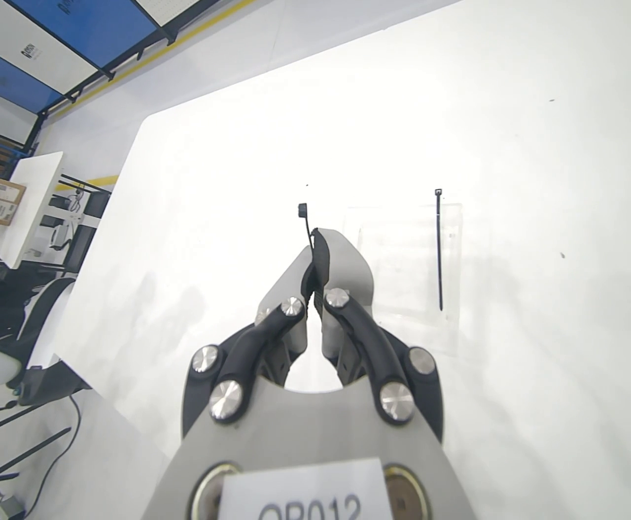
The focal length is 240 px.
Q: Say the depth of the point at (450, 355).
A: 7.0 in
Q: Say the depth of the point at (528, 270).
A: 6.7 in
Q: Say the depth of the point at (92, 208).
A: 78.8 in
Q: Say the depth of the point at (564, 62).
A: 7.6 in
